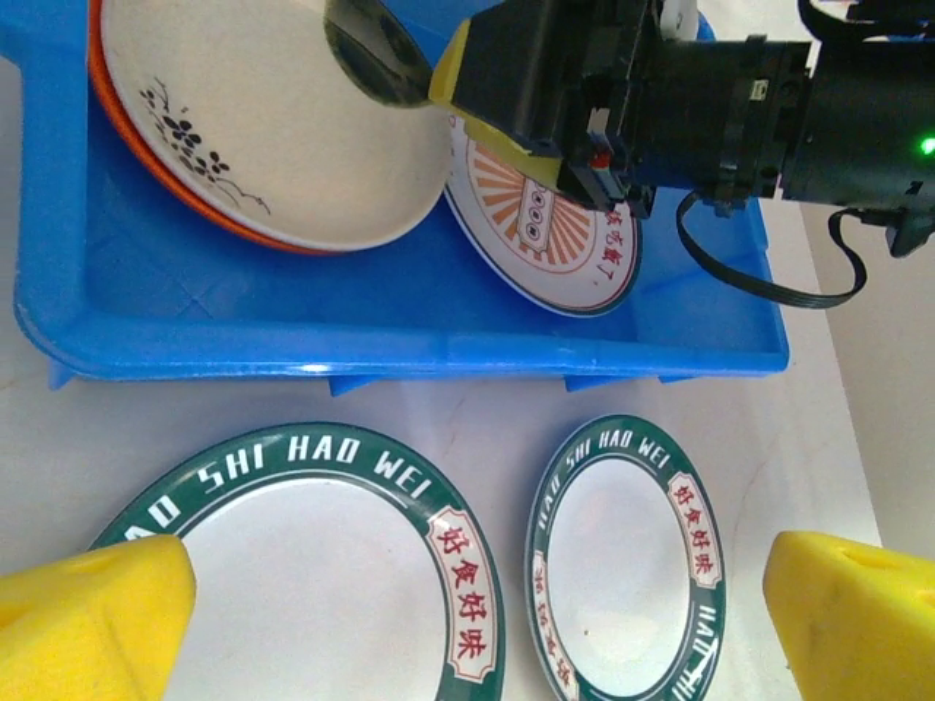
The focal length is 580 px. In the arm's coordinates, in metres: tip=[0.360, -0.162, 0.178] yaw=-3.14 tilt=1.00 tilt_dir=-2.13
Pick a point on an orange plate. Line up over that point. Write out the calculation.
Orange plate: pixel (135, 146)
Spot straight below the gripper: (211, 558)
Gap right in the picture ≈ -0.053 m
Gap up in the picture ≈ 0.133 m
Picture right, in the arm's axes = (cos(yaw), sin(yaw)) = (cos(-3.14), sin(-3.14)) = (-1.000, -0.002)
Picture up, in the arm's axes = (-sin(yaw), cos(yaw)) = (0.002, -1.000)
Move = gap right × picture right + gap up × picture up = -0.053 × (-1.000, -0.002) + 0.133 × (0.002, -1.000) = (0.053, -0.133) m
Goal = tip + move = (0.360, -0.162) + (0.053, -0.133) = (0.413, -0.295) m
Length of the move = √(0.053² + (-0.133)²) = 0.143 m
Lined up to begin with (within 0.02 m)? 0.143 ≥ 0.02, so no
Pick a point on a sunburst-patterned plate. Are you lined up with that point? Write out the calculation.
Sunburst-patterned plate: pixel (563, 219)
Spot straight below the gripper: (211, 558)
Gap right in the picture ≈ 0.183 m
Gap up in the picture ≈ 0.204 m
Picture right, in the arm's axes = (cos(yaw), sin(yaw)) = (cos(-3.14), sin(-3.14)) = (-1.000, -0.002)
Picture up, in the arm's axes = (-sin(yaw), cos(yaw)) = (0.002, -1.000)
Move = gap right × picture right + gap up × picture up = 0.183 × (-1.000, -0.002) + 0.204 × (0.002, -1.000) = (-0.183, -0.204) m
Goal = tip + move = (0.360, -0.162) + (-0.183, -0.204) = (0.177, -0.366) m
Length of the move = √((-0.183)² + (-0.204)²) = 0.274 m
Lined up (within 0.02 m)? 0.274 ≥ 0.02, so no
